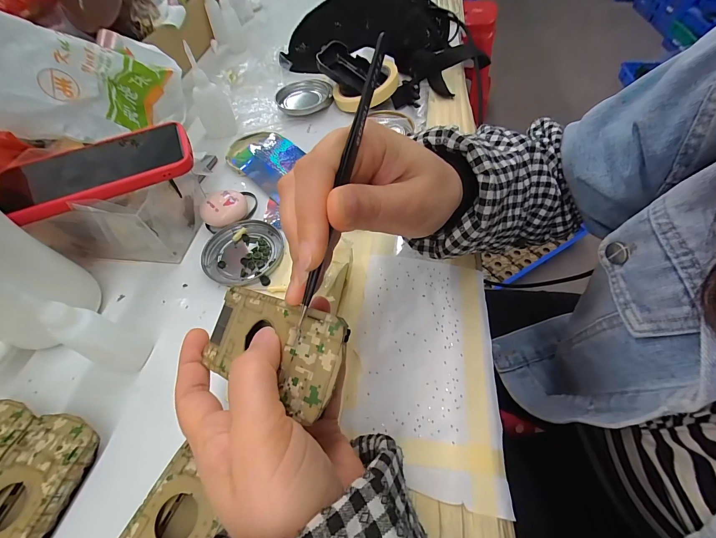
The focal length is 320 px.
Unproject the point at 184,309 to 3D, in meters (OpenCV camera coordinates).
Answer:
(-0.160, 0.037, 0.293)

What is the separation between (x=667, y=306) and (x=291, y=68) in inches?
24.02

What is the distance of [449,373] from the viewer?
0.244 metres

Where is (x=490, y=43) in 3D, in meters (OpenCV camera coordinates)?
(0.629, -1.071, 1.505)

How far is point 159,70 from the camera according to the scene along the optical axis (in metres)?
0.383

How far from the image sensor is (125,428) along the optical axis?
239mm

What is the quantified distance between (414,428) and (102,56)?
46.2 cm

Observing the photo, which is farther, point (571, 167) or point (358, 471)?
point (571, 167)

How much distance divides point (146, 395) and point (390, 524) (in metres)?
0.233

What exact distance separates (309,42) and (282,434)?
63.8 centimetres

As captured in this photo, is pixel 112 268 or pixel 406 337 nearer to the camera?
pixel 406 337

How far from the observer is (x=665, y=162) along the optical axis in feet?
0.706

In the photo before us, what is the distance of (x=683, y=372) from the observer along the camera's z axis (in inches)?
7.66

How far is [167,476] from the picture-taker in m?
0.197

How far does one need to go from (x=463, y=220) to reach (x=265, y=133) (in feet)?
1.081

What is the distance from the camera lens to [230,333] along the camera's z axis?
0.183 meters

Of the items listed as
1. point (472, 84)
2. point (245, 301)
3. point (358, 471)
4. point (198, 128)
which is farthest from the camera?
point (472, 84)

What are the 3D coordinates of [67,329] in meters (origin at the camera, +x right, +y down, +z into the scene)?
(-0.195, 0.041, 0.213)

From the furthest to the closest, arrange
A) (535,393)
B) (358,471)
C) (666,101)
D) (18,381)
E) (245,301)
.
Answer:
1. (535,393)
2. (18,381)
3. (666,101)
4. (245,301)
5. (358,471)

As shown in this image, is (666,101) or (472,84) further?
(472,84)

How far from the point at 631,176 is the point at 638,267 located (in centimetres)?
7.3

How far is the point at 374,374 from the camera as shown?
247mm

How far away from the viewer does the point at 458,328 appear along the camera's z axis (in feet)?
0.867
